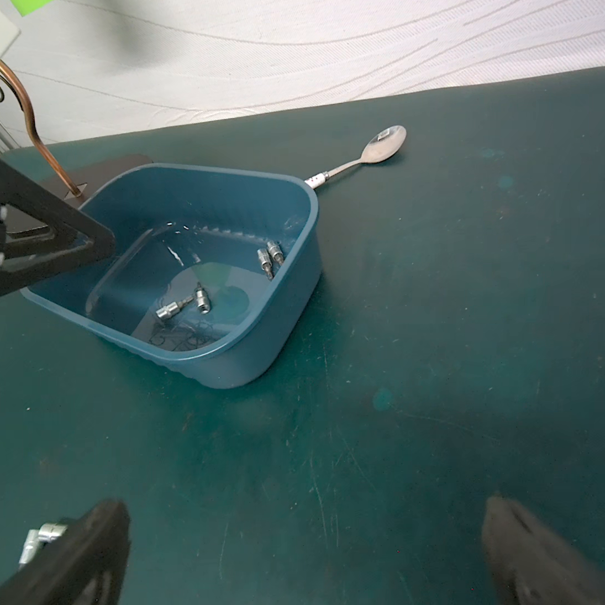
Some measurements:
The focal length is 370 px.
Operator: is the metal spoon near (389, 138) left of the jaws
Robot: no
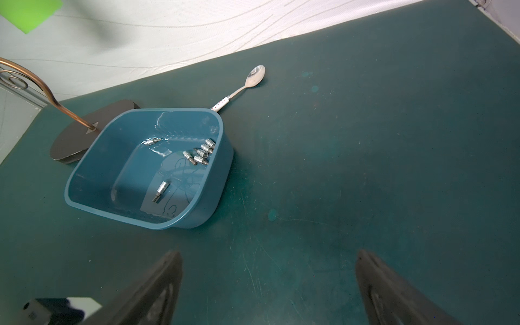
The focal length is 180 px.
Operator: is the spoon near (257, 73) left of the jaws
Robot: yes
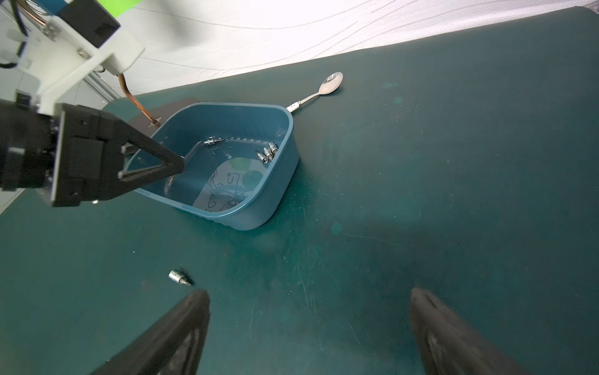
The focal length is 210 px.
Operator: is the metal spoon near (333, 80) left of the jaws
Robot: no
